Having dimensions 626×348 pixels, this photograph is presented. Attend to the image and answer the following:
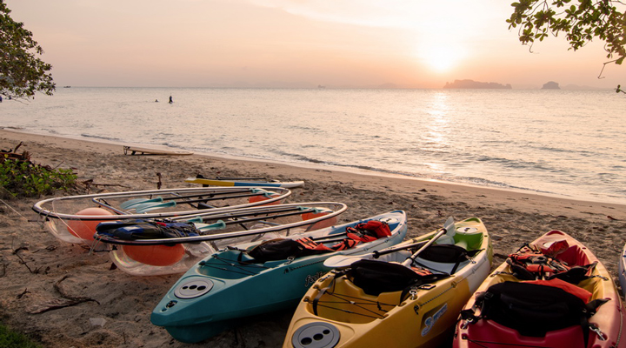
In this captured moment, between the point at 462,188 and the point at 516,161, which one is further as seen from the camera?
the point at 516,161

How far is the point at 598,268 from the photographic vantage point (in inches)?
161

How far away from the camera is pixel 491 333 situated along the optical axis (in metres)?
2.97

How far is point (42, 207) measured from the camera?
5.22 metres

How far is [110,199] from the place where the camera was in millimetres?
6863

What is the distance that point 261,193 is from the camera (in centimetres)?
759

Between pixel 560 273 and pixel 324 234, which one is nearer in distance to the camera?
pixel 560 273

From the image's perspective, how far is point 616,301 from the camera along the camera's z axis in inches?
131

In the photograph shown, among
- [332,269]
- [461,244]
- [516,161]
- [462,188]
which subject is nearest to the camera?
[332,269]

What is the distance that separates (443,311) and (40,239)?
517cm

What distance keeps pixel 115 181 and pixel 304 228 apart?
5264mm

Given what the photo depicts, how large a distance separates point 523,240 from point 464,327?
405 cm

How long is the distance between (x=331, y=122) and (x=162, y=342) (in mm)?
31455

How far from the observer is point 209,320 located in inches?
135

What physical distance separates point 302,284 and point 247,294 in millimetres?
645

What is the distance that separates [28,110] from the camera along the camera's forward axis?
136 ft

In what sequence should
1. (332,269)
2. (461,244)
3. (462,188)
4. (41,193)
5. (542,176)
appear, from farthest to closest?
1. (542,176)
2. (462,188)
3. (41,193)
4. (461,244)
5. (332,269)

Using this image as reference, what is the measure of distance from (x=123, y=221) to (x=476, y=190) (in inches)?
353

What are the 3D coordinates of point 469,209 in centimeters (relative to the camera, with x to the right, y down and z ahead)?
(330, 74, 848)

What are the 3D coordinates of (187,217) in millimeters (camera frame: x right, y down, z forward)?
(-1822, 624, 5844)

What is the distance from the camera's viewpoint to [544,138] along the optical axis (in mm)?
23031

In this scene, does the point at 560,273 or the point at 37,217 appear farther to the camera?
the point at 37,217

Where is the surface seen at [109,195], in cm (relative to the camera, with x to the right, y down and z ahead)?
(-329, 34, 651)
